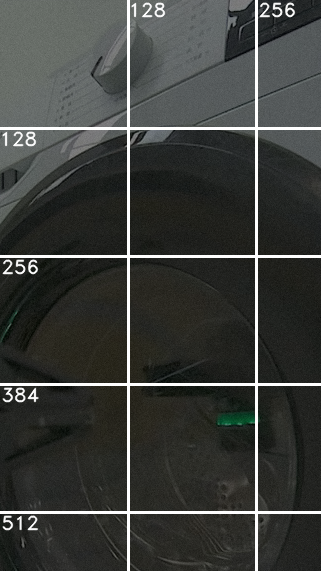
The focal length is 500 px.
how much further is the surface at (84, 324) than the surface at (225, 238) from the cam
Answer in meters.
0.125 m
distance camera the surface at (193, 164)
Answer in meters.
0.360 m
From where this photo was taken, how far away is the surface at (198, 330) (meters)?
0.394 m
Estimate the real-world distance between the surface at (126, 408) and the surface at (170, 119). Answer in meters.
0.239 m
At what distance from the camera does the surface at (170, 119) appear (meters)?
0.436 m
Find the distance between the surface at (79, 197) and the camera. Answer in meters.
0.425 m
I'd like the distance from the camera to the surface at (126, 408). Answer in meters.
0.439 m
